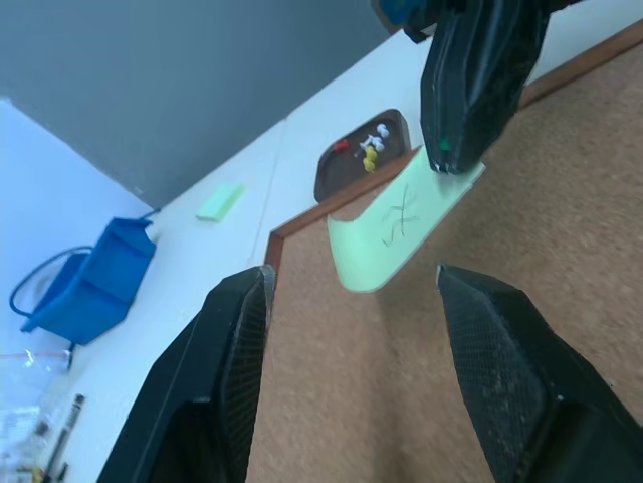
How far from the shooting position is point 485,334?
0.076 metres

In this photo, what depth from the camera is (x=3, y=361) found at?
1.507ft

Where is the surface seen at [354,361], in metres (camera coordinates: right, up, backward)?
(0.017, -0.061, -0.203)

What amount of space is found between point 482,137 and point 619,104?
0.122 metres

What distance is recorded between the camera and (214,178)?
644 millimetres

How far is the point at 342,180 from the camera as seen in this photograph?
1.099 feet

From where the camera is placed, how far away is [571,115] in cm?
20.7

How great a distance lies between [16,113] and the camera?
0.678m

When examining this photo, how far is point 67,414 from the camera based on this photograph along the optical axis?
1.443 feet

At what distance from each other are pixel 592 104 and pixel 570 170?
46mm

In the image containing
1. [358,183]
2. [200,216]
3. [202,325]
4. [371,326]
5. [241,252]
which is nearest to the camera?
[202,325]

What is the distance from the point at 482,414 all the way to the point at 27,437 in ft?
1.785

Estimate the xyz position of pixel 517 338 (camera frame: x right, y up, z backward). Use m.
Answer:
(0.033, -0.016, -0.066)

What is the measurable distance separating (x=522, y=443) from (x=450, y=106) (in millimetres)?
100

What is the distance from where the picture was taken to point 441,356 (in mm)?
173

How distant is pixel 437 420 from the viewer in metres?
0.157

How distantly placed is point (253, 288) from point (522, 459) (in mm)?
58

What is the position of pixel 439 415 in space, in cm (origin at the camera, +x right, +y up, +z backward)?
(4.7, -6.9, -15.8)

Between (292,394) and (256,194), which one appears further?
(256,194)

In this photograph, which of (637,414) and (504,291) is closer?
(504,291)

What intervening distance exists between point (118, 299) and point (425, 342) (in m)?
0.460

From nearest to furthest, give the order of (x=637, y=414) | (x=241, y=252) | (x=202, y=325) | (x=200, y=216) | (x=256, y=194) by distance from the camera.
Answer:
(x=202, y=325), (x=637, y=414), (x=241, y=252), (x=256, y=194), (x=200, y=216)

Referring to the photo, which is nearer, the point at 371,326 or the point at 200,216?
the point at 371,326
